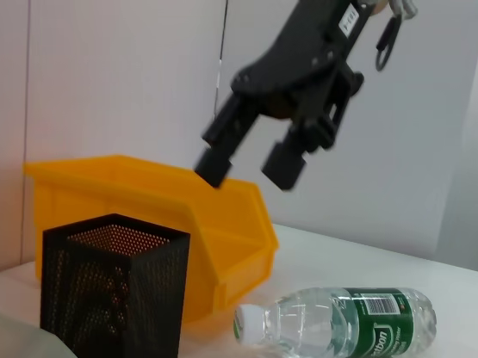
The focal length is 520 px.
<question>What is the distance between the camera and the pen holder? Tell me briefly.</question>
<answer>0.328 m.</answer>
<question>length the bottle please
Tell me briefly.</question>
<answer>Probably 0.182 m.</answer>
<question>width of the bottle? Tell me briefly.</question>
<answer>Looks like 0.057 m.</answer>
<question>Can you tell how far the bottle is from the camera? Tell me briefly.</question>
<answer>0.433 m, roughly.</answer>
